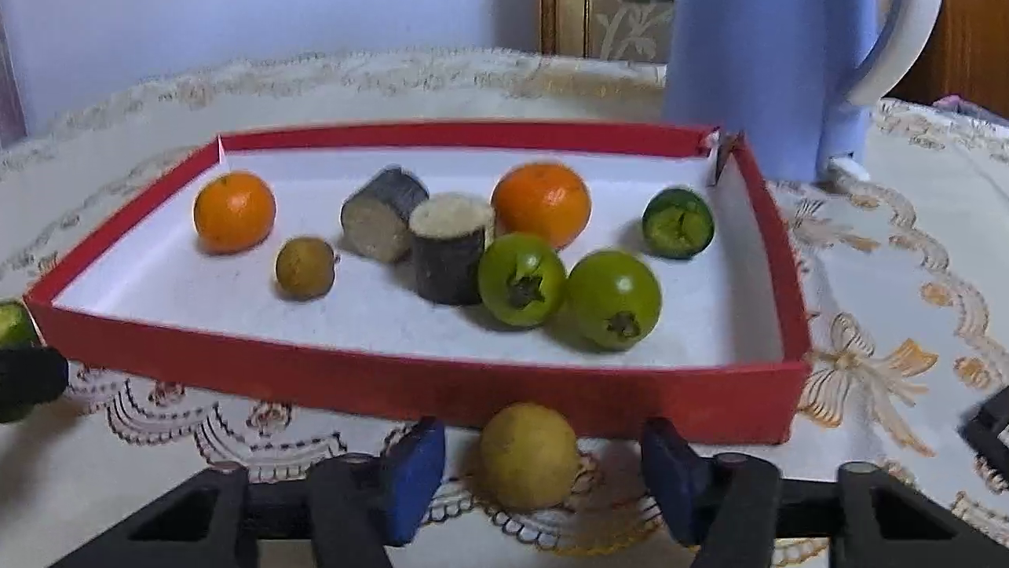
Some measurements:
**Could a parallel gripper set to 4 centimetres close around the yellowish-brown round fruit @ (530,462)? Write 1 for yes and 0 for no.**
1

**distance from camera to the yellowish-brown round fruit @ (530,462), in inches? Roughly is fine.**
Roughly 6 inches

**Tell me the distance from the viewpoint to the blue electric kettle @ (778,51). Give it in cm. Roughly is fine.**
Roughly 31 centimetres

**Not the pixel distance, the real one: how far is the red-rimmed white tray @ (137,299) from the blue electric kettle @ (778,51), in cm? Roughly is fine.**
Roughly 37 centimetres

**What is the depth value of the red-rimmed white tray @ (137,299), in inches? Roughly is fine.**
Roughly 10 inches

